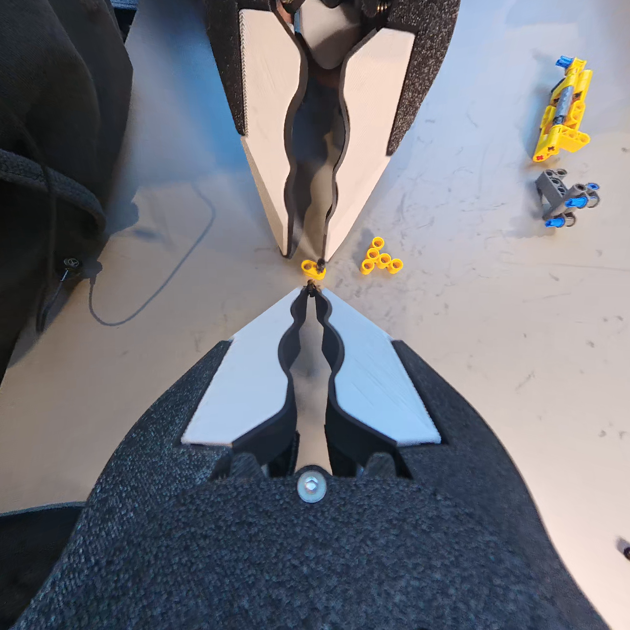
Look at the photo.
When point (305, 302) and point (346, 276) are compared by distance to the camera, the closer is point (305, 302).
When point (262, 515) and point (611, 574) are compared by distance to the camera, the closer is point (262, 515).
When point (36, 426) and point (139, 0) are compared by distance to the camera, the closer is point (36, 426).
